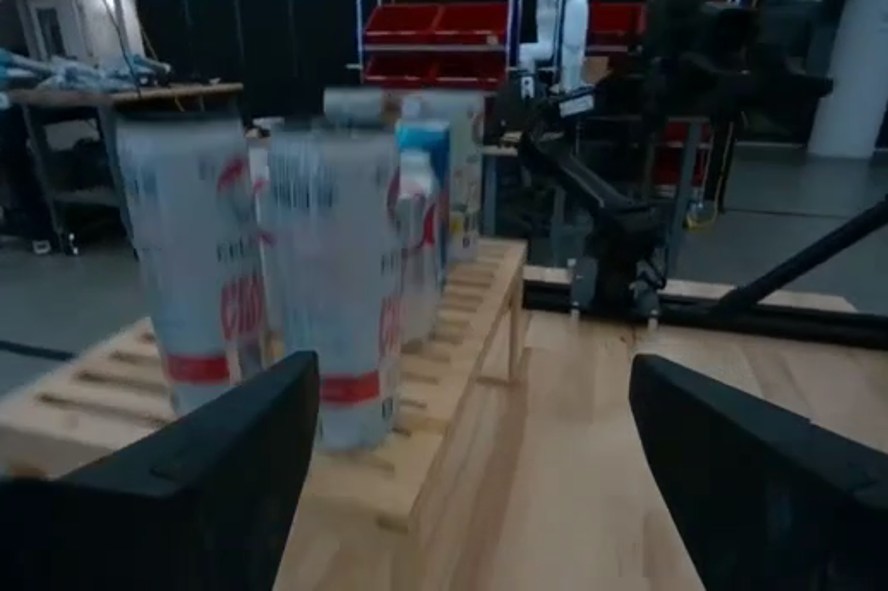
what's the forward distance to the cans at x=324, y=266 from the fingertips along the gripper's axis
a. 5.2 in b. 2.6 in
a
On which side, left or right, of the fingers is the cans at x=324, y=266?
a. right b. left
b
